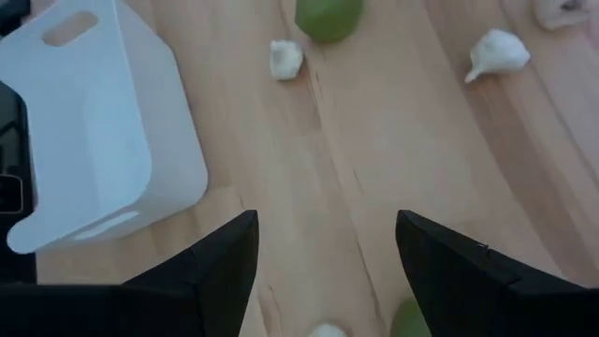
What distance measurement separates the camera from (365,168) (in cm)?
24.1

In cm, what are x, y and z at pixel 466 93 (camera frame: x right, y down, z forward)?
(12.4, -5.9, 22.9)

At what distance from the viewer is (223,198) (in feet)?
0.890

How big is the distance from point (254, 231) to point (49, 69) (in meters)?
0.324

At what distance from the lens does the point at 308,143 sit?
258mm

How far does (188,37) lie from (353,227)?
254 mm

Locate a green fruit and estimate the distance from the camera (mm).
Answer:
(413, 320), 188 mm

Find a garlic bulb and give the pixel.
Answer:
[328,330]

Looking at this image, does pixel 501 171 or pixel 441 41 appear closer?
pixel 501 171

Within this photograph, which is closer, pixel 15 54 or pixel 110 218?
pixel 110 218

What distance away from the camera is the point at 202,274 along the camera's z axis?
6.2cm

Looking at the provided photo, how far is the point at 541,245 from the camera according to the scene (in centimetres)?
20.0

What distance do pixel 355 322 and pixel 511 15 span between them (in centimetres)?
26.0

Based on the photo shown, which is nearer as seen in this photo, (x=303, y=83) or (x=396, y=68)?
(x=396, y=68)

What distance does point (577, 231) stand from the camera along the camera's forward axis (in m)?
0.196

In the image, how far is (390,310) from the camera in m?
0.218

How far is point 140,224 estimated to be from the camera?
0.262 m

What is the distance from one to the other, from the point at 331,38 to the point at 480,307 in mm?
241

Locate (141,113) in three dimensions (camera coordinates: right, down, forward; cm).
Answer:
(-11.3, -4.0, 21.3)
